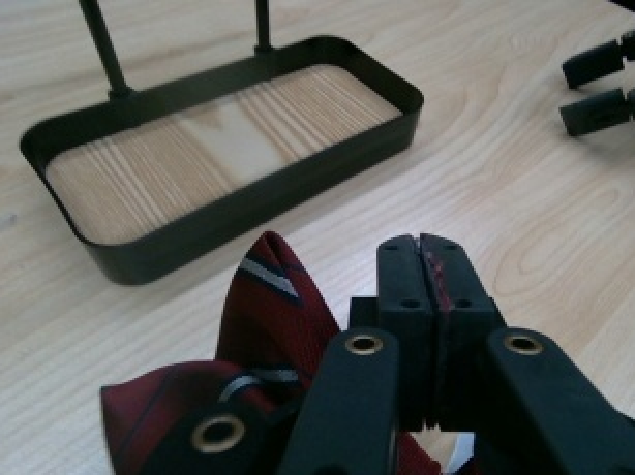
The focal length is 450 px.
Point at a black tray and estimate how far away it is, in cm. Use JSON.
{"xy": [245, 203], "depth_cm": 21.4}
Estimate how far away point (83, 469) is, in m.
0.159
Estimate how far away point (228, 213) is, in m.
0.211
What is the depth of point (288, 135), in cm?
26.8
